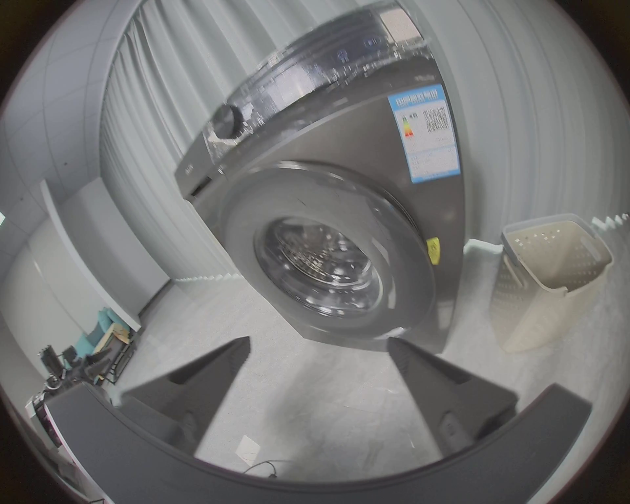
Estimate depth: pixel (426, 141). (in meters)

0.158

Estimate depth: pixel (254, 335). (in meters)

0.929

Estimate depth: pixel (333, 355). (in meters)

0.647

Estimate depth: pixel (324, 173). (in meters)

0.240

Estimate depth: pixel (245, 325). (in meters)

1.036

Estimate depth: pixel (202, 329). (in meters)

1.194

